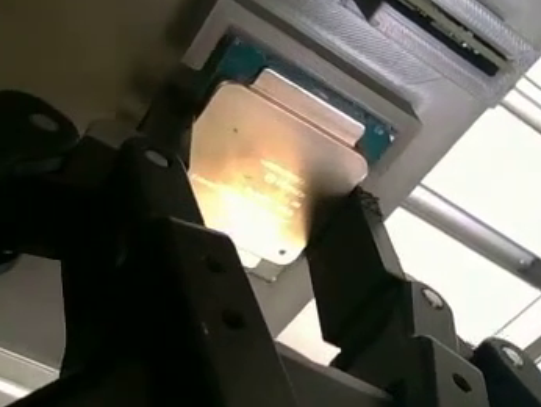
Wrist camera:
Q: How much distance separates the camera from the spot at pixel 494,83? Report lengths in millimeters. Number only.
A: 132
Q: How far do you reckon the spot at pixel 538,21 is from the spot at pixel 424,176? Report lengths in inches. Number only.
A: 1.9
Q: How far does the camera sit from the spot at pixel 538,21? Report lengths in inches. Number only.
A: 5.9
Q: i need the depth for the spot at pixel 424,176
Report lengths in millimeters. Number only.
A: 171
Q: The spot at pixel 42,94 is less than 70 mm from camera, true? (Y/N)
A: N
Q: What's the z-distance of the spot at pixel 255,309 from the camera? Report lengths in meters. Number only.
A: 0.085
